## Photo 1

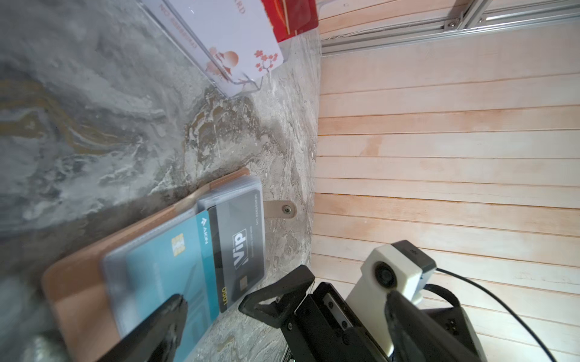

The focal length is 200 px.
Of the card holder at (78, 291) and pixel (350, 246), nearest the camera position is the card holder at (78, 291).
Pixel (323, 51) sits 669 mm from the camera.
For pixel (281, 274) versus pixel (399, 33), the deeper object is pixel (399, 33).
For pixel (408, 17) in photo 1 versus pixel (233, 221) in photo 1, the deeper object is pixel (408, 17) in photo 1.
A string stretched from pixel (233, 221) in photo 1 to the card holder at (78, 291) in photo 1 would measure 91 mm.
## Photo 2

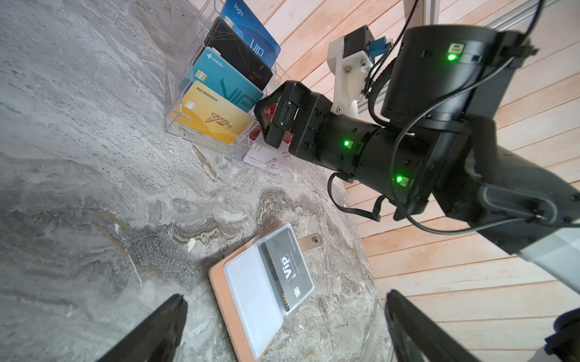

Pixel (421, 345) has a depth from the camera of 69 mm.
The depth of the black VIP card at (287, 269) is 274 mm.
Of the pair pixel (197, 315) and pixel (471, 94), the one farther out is pixel (197, 315).
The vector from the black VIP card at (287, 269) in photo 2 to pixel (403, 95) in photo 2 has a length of 225 mm.
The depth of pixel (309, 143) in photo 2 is 224 mm.
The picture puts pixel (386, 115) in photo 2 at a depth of 173 mm.
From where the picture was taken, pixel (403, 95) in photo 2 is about 155 mm away.
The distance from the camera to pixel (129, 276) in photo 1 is 94 mm.
